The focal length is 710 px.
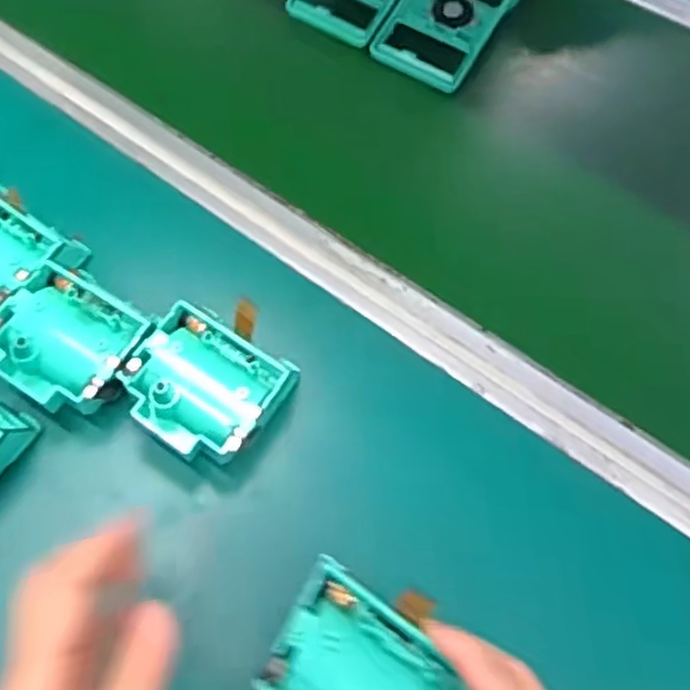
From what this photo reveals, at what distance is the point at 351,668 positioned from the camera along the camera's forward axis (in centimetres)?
31.4

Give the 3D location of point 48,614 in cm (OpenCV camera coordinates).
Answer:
(-10.9, 9.3, 27.9)

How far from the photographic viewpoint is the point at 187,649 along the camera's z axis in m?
0.391

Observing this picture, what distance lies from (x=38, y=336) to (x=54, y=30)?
0.659 meters

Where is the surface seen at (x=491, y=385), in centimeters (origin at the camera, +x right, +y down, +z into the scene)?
(8.5, 1.7, 44.5)

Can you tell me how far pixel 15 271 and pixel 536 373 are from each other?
12.36 inches

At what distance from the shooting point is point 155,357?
38.1 centimetres

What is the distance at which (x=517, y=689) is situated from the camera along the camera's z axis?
30.8 centimetres

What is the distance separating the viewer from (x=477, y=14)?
56.6cm

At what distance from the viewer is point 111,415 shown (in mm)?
398

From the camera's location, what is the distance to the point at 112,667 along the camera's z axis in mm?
277

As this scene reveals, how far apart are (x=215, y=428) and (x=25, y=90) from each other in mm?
307

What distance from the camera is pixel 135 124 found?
1.618 feet

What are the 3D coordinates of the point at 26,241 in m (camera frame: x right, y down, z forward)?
(-0.186, -0.062, 0.397)

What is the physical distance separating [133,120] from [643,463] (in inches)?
15.79

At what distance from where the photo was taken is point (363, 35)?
1.789ft

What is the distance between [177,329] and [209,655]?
16.1cm
